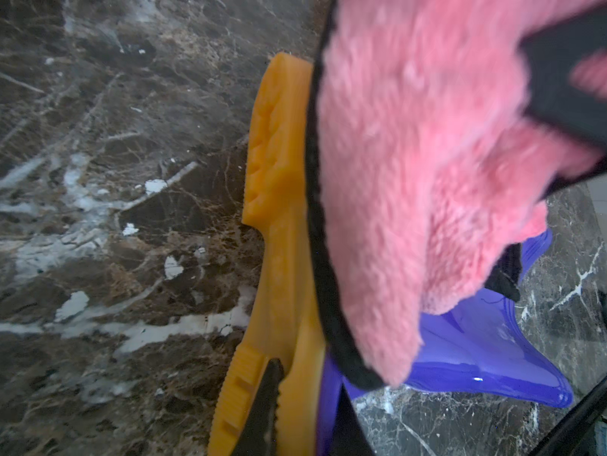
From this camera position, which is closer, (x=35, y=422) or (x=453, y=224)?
(x=453, y=224)

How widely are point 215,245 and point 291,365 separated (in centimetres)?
8.5

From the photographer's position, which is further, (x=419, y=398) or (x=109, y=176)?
(x=419, y=398)

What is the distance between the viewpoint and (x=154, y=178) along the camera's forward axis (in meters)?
0.128

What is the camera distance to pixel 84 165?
11.4cm

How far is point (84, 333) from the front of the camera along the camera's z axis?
0.105 metres

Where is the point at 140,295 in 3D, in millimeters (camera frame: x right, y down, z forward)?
(-75, 29, 116)

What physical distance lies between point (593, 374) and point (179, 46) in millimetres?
557

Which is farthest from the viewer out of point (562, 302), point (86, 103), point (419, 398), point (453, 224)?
point (562, 302)

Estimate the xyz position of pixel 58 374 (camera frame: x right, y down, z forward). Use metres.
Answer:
(-0.097, 0.054, 0.099)

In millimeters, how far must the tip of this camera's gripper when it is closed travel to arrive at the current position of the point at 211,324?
56

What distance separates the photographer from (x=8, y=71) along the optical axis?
0.107m

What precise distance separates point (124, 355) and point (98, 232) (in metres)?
0.052

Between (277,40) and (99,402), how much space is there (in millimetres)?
218

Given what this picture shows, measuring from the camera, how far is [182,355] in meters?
0.120

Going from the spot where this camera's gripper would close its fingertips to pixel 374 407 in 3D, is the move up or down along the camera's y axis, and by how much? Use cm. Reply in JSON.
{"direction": "down", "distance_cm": 5.9}

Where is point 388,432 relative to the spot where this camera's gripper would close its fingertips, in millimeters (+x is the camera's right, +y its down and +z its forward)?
(57, 75, 73)

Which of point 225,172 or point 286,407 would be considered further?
point 225,172

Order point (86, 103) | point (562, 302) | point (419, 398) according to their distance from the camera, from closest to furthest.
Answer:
point (86, 103)
point (419, 398)
point (562, 302)

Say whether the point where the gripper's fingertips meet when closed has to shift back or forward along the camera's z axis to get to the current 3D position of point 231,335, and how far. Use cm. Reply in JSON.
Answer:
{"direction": "forward", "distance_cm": 3.6}

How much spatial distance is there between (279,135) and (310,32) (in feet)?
0.522

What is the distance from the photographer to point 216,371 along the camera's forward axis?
12.5 cm

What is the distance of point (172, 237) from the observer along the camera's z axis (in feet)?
0.416

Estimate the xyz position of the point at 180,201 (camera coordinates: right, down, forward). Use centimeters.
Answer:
(-6.4, -1.3, 13.1)

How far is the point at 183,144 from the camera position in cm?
13.7

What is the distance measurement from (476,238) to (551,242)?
0.401m

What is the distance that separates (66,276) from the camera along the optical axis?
105 millimetres
